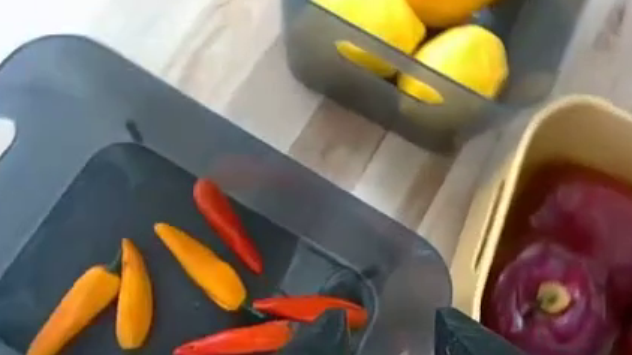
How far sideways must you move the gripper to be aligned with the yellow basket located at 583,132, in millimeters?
Close to 106 millimeters right.
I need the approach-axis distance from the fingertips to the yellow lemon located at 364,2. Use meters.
The yellow lemon located at 364,2 is 0.18 meters ahead.
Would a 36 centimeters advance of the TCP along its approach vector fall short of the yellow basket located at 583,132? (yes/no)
no
